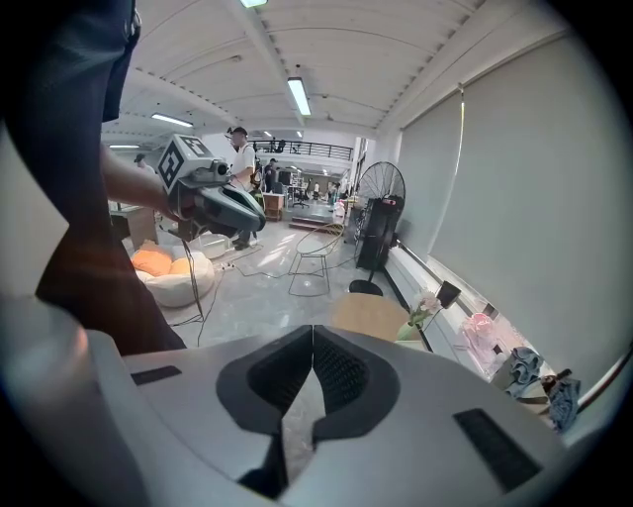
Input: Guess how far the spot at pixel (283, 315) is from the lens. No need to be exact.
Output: around 126 centimeters
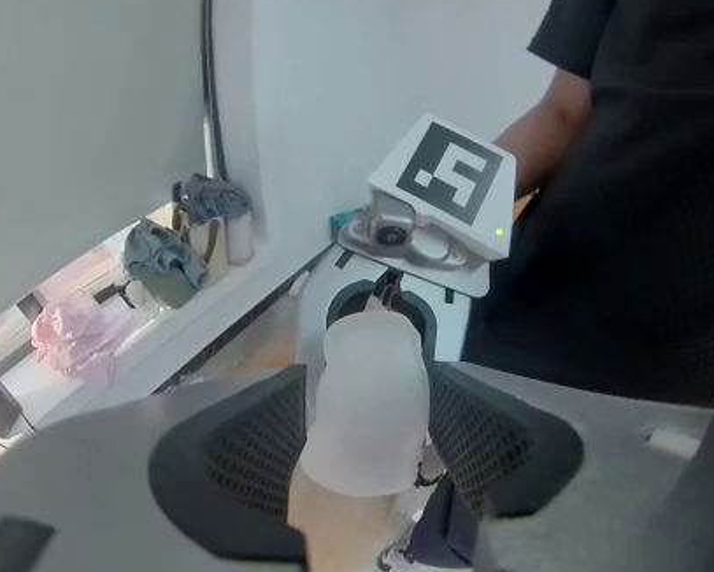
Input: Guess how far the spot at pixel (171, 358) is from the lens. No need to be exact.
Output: around 96 centimeters
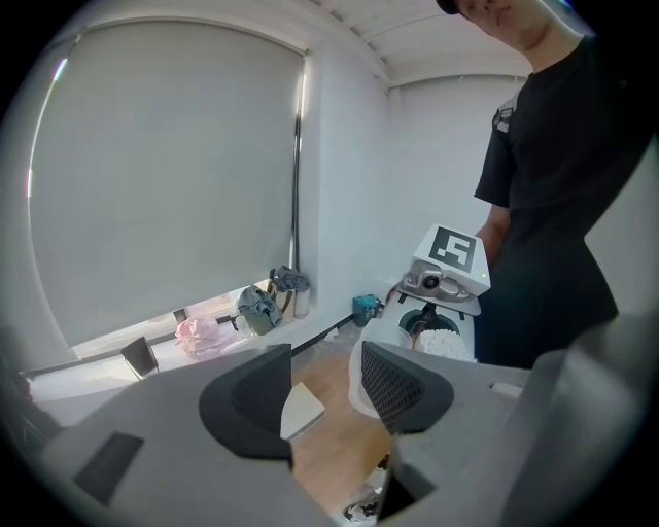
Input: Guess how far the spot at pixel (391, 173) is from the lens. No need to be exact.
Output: around 152 centimeters
